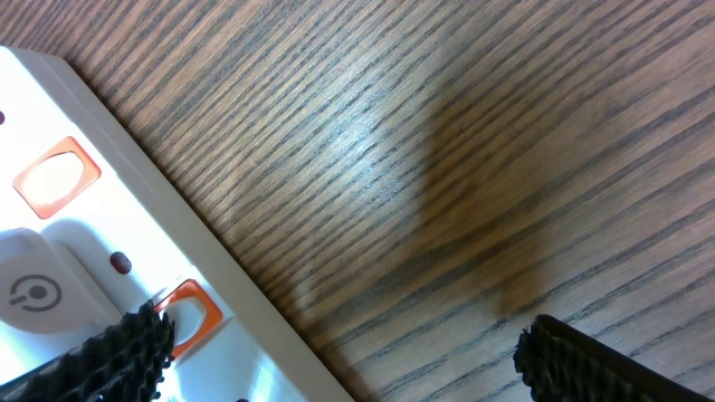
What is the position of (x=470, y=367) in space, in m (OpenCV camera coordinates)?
(0.038, 0.054, 0.116)

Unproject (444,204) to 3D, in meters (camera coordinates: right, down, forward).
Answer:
(0.027, 0.002, 0.109)

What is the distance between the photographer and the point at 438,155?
0.107 meters

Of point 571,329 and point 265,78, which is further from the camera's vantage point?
point 265,78

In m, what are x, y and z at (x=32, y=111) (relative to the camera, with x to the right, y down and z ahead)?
(-0.094, -0.026, 0.104)

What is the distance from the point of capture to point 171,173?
4.88 inches

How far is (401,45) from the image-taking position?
10.4 centimetres

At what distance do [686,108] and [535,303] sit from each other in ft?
0.213

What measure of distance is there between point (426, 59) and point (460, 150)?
2.8 cm

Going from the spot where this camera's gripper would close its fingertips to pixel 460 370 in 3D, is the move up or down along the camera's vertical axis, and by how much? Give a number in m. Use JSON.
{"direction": "down", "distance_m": 0.021}

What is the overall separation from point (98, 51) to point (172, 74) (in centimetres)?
2.8

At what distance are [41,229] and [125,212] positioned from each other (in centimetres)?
2.4

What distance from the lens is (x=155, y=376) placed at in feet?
0.284

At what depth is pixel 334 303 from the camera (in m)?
0.121

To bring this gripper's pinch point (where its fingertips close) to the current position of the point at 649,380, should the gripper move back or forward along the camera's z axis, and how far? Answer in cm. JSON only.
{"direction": "back", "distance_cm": 3.2}

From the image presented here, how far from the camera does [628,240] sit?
0.331 feet

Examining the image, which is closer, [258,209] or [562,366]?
[562,366]

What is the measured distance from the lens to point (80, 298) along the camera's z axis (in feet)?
0.291

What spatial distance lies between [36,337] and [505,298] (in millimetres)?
119

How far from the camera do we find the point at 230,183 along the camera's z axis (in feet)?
0.397

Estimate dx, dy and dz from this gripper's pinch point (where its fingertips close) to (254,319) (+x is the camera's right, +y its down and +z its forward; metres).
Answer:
(-0.030, 0.002, 0.016)

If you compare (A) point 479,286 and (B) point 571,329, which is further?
(A) point 479,286

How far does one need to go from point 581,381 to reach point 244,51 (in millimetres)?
124

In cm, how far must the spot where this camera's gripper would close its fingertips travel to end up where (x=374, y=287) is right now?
2.4

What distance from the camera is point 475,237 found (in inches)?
4.27
